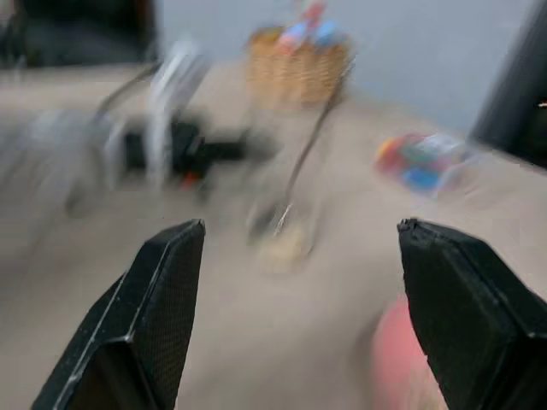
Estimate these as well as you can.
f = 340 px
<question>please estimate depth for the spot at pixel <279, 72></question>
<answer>Approximately 0.564 m</answer>
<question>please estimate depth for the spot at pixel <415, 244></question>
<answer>Approximately 0.090 m</answer>
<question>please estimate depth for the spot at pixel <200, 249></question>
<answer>Approximately 0.099 m</answer>
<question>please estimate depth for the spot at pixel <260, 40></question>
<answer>Approximately 0.642 m</answer>
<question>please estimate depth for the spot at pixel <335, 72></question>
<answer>Approximately 0.575 m</answer>
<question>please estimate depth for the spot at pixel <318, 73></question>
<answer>Approximately 0.562 m</answer>
